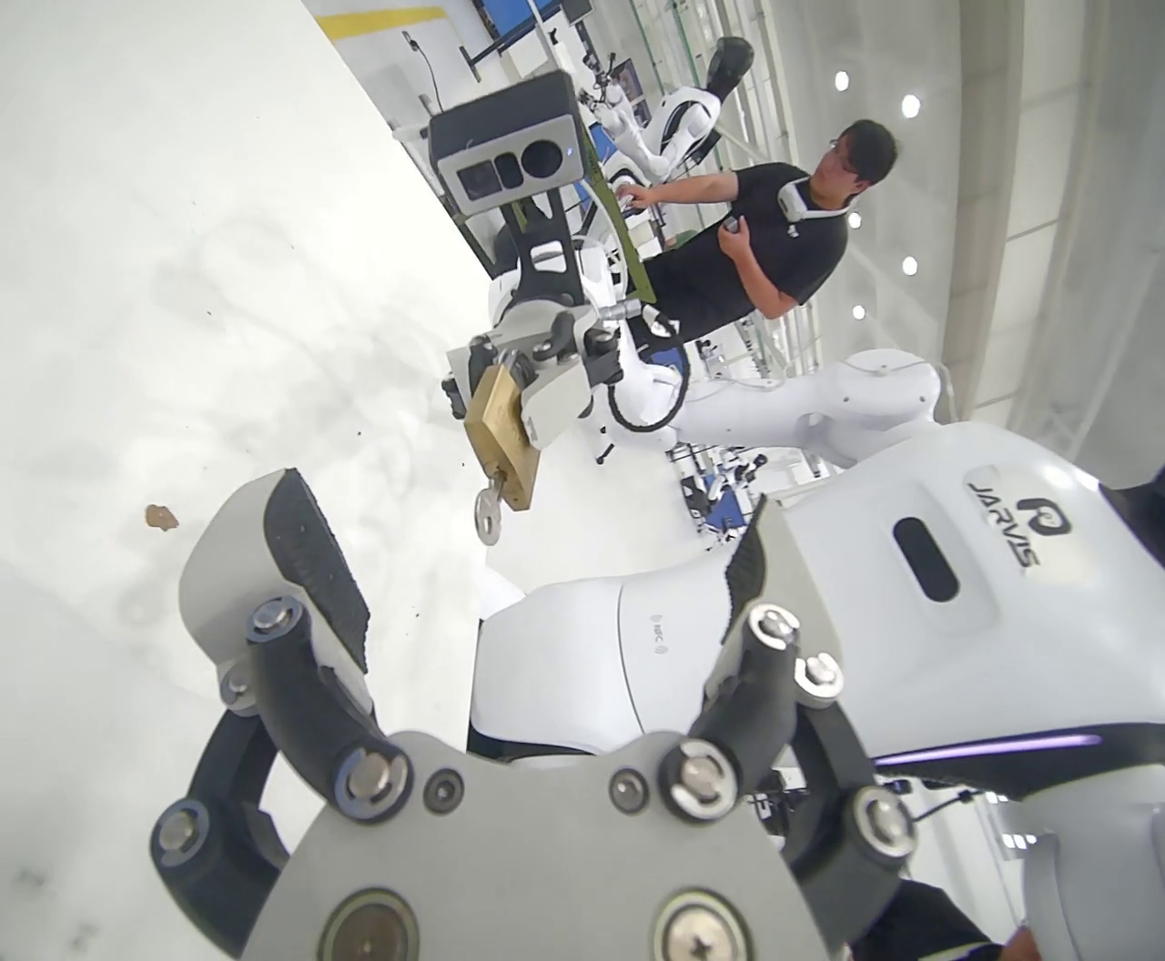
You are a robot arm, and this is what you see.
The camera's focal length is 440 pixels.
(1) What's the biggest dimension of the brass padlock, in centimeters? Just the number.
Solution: 5.0
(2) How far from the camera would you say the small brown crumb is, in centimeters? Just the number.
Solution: 19.3
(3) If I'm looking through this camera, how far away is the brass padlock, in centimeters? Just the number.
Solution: 14.6
